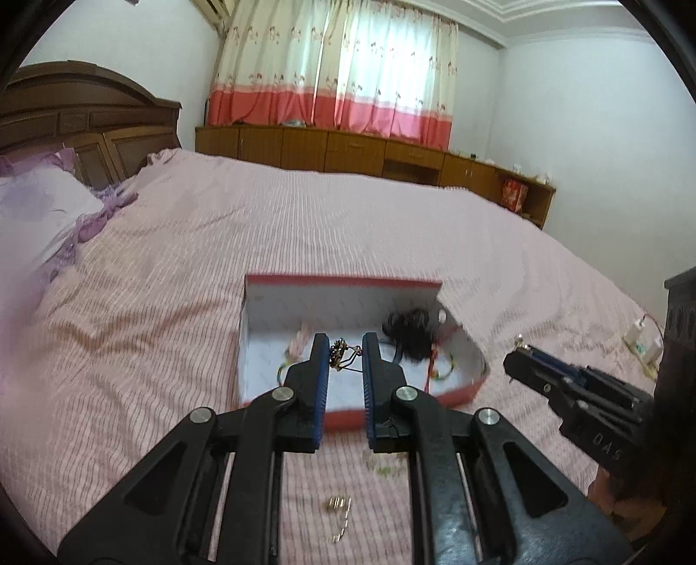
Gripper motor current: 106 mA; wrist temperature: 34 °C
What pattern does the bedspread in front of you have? The bedspread has a pattern of thin stripes.
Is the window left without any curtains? No, it has curtains.
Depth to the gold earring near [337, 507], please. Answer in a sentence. The camera is 6.2 inches from the gold earring near [337, 507].
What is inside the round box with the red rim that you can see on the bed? The box is rectangular rather than round, and it holds a black bundle and some small accessories.
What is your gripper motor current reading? My gripper motor current reads 106 mA.
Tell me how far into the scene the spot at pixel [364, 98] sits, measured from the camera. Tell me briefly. Somewhere near 82.2 inches.
